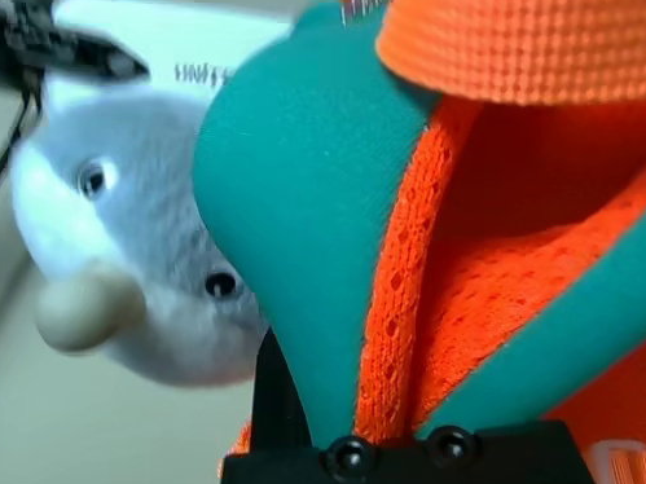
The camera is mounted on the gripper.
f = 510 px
Taking depth into account, the spot at (357, 366) and the spot at (325, 359) are 0.6 centimetres apart.
The segment joining the spot at (367, 166) and the spot at (374, 338) has a length of 2.6 centimetres.
As far as I can tell, the spot at (357, 366) is 7.8 centimetres from the camera.
Straight-line distance, the spot at (308, 344) to the spot at (518, 467): 3.5 centimetres.
The spot at (518, 467) sits 6.6 centimetres from the camera.
